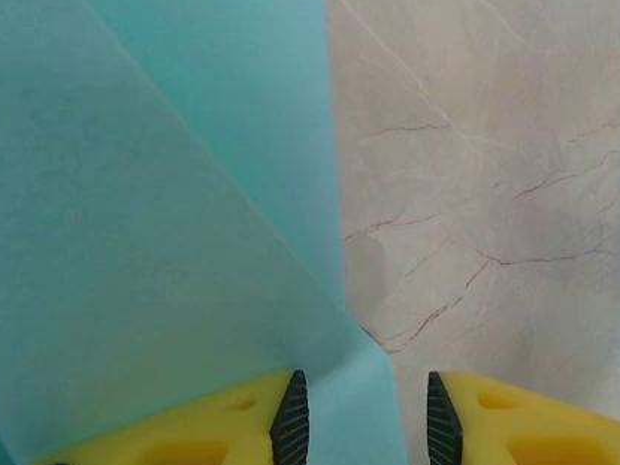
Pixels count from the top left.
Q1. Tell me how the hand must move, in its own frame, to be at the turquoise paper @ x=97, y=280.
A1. Left by 3.2 cm / up by 3.1 cm / back by 1.1 cm

